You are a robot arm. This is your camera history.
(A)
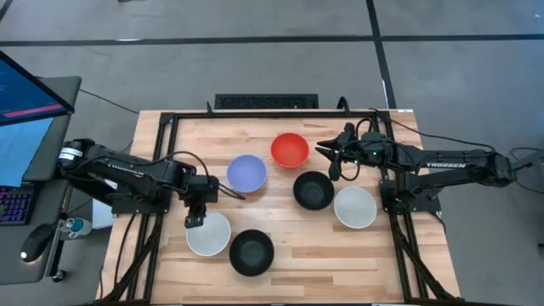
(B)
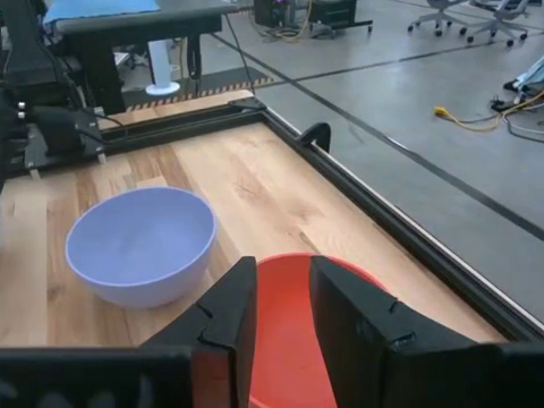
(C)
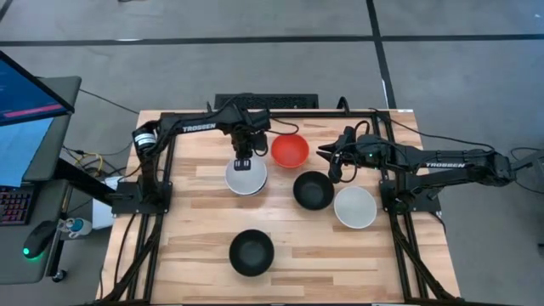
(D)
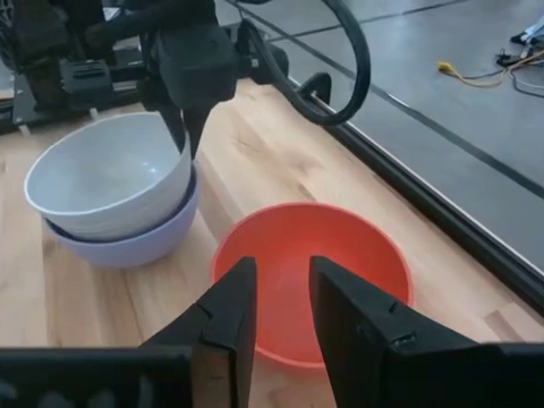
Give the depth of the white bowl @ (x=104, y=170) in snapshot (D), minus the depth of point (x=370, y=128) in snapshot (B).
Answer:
-220 cm
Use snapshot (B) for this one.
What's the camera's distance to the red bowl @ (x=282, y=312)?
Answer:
roughly 36 cm
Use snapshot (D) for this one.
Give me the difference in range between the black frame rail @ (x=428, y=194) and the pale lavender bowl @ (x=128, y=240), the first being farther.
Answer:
roughly 13 cm
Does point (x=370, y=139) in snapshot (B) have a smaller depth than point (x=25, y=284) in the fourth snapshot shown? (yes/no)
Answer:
no
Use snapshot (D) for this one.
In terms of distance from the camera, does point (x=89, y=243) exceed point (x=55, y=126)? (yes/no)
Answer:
no
